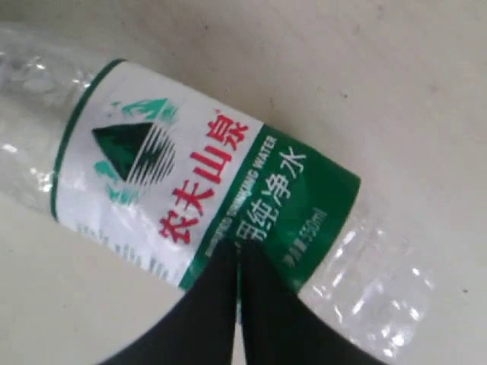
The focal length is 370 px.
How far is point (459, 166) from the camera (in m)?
0.137
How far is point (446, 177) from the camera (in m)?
0.139
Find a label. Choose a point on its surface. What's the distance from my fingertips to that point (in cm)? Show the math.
Where the fingertips would meet: pixel (240, 267), depth ≈ 12.0 cm
Label: pixel (166, 172), depth ≈ 11.4 cm
Forward = object depth - fingertip depth = 11.4 - 12.0 = -0.6 cm
Right of the fingertips ≈ -2.3 cm
Down from the fingertips ≈ -3.0 cm
Distance = √(forward² + right² + down²) = √((-0.6)² + (-2.3)² + (-3.0)²) = 3.8 cm
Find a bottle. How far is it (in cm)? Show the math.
Location: (97, 128)
Edges: (160, 276), (239, 113)
Span in pixels = √((239 - 160)² + (276 - 113)²) = 181 px
Actual span ≈ 5.9 cm
Distance from the camera = focal length × actual span / span in pixels = 370 × 5.9 / 181 = 12.1 cm
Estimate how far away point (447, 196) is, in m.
0.141
